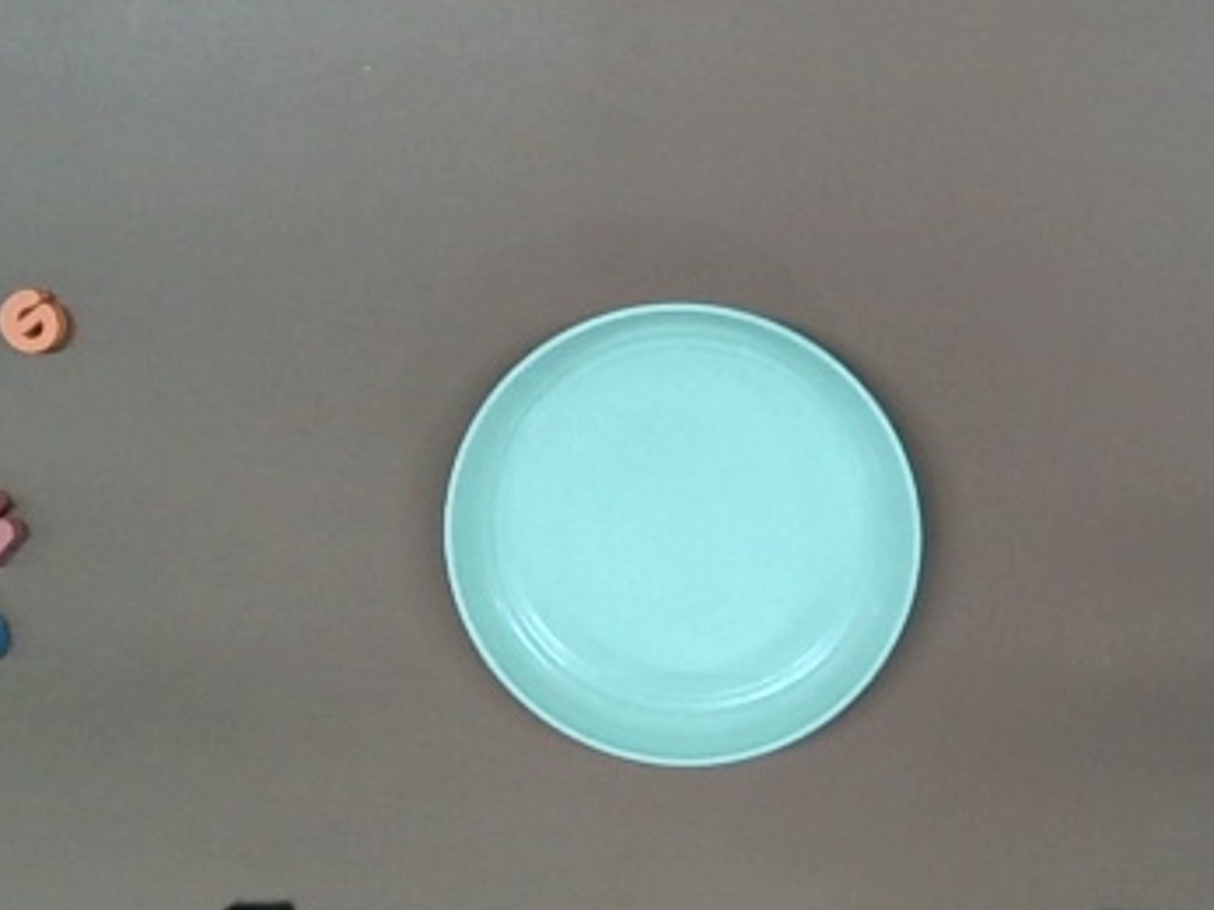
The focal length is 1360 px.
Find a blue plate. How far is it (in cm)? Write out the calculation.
Location: (687, 523)
Endpoints: (446, 535), (918, 535)
Apparent span = 918 − 446 = 472 px
Actual span ≈ 19.8 cm
Depth = focal length × actual span ÷ apparent span = 1360 × 19.8 ÷ 472 = 57.1 cm
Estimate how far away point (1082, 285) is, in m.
0.566
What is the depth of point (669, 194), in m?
0.563
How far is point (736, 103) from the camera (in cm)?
55.5
